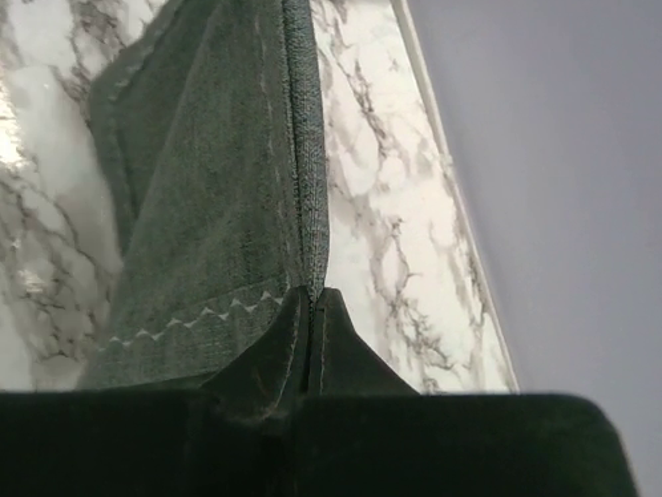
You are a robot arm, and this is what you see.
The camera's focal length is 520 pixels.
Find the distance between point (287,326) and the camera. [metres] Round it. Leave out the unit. 0.11
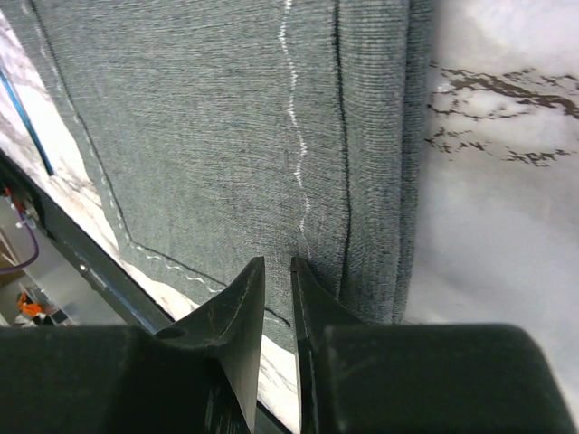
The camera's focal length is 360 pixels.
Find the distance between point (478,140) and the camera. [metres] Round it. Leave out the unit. 0.10
